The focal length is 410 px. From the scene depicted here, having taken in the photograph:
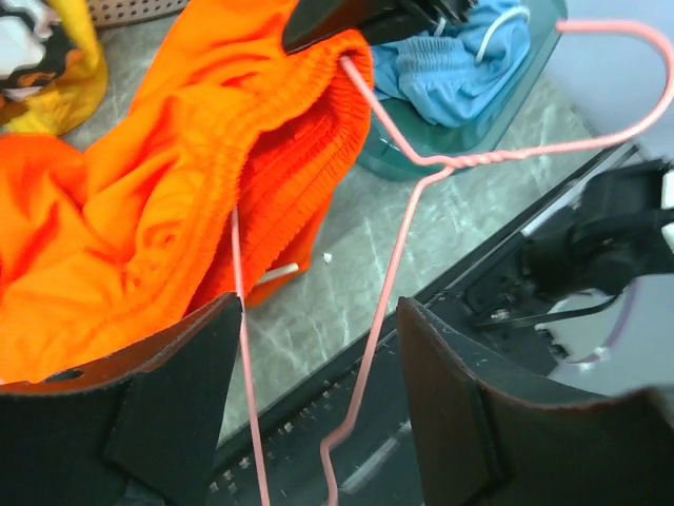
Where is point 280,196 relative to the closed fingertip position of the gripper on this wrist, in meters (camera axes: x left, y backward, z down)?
(0.030, -0.117, -0.056)

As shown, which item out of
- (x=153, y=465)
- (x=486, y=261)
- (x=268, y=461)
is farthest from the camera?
(x=486, y=261)

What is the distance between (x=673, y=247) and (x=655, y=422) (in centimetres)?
33.0

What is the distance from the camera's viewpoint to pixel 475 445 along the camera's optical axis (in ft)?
0.206

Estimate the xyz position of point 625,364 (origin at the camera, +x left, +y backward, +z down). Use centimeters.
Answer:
(-31.0, -43.7, 11.6)

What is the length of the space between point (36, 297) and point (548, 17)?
1.814 ft

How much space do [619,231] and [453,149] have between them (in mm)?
196

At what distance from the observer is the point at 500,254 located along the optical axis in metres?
0.426

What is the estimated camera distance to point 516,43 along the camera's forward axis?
445 millimetres

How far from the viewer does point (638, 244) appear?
0.299m

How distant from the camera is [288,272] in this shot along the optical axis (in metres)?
0.331

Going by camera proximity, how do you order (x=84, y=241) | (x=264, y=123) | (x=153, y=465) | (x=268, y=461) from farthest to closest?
(x=268, y=461)
(x=84, y=241)
(x=264, y=123)
(x=153, y=465)

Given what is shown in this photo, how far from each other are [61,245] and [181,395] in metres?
0.213

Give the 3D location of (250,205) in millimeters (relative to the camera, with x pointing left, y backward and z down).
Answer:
(55, -264, -32)

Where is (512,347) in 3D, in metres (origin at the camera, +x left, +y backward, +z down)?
(-0.169, -0.392, 0.087)

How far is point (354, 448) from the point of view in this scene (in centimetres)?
31.8

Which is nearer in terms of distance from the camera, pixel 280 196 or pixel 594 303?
pixel 280 196

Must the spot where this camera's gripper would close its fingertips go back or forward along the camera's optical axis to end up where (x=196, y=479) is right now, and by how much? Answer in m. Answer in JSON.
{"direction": "back", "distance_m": 0.048}

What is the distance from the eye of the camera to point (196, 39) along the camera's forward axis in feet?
0.858

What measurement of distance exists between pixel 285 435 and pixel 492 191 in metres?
0.330

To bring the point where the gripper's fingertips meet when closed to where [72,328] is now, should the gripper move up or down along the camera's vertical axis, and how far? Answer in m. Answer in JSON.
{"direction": "down", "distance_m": 0.023}

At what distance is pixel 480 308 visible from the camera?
1.283 feet

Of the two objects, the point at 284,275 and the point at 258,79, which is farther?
the point at 284,275

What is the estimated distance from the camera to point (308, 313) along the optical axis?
34.4 centimetres

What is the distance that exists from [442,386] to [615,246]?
0.299 meters

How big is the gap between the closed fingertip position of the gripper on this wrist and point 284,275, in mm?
188

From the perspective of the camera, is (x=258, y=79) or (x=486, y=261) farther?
(x=486, y=261)
